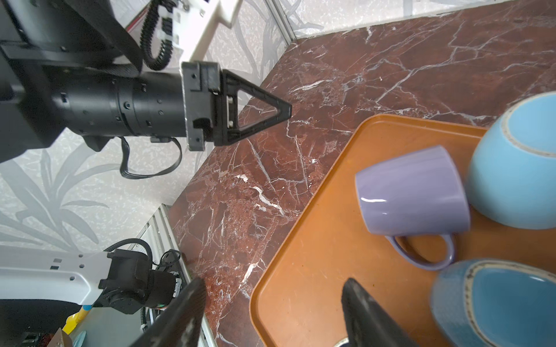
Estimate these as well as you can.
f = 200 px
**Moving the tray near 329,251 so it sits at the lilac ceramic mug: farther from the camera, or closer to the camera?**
Closer

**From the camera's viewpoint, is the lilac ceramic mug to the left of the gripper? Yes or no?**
No

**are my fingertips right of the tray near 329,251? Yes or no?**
No

